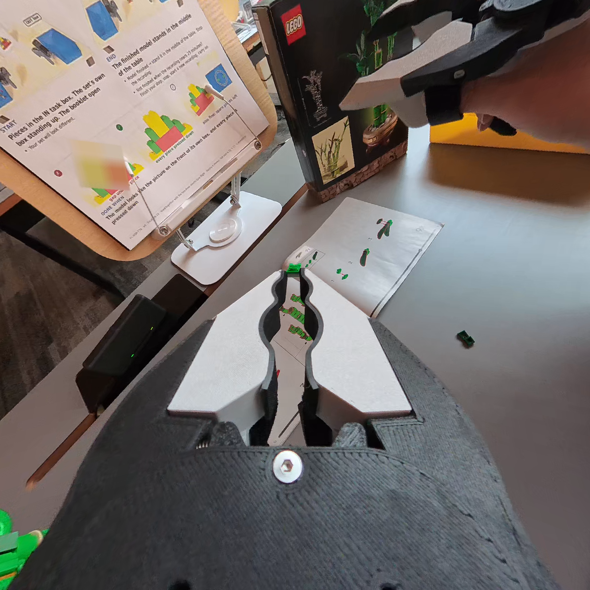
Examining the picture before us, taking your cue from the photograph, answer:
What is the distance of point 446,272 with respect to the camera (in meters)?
0.331

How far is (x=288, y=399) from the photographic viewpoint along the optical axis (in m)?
0.308

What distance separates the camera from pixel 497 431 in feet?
0.772

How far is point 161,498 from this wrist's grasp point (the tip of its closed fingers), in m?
0.121

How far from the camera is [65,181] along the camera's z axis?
28.0 centimetres

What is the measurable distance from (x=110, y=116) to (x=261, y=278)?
0.904ft

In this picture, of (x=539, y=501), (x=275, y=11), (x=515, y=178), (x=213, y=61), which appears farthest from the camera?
(x=515, y=178)

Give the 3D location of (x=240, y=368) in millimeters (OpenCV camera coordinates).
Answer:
(-17, 23, 76)

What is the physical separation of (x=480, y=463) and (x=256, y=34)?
205.6cm

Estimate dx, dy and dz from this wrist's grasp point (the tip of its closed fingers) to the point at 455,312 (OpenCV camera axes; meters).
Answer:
(0.196, 0.035, 0.149)

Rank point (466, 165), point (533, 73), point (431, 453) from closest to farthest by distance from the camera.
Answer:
point (431, 453), point (533, 73), point (466, 165)

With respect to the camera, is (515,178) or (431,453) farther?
(515,178)

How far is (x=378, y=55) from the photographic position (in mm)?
339

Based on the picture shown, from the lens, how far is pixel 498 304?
292 millimetres

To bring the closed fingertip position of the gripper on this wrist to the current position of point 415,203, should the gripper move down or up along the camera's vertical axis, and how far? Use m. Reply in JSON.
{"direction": "up", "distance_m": 0.136}

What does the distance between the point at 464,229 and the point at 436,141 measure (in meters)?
0.217

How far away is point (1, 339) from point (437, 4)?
294.2cm

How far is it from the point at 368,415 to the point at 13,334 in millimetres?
2808

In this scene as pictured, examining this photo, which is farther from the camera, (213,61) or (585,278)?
(213,61)

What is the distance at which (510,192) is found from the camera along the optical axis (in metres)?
0.362

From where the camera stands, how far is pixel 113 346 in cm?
38.1

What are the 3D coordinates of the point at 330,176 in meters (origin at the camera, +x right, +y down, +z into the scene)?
(0.064, -0.211, 0.439)

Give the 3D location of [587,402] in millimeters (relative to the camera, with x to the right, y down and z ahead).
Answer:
(268, 98, 226)

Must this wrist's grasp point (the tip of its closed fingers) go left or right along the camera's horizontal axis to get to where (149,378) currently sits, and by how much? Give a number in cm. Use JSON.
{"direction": "left", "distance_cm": 4.3}

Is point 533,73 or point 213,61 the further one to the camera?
point 213,61

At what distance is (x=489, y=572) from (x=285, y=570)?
0.031 metres

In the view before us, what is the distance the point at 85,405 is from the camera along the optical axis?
0.401 m
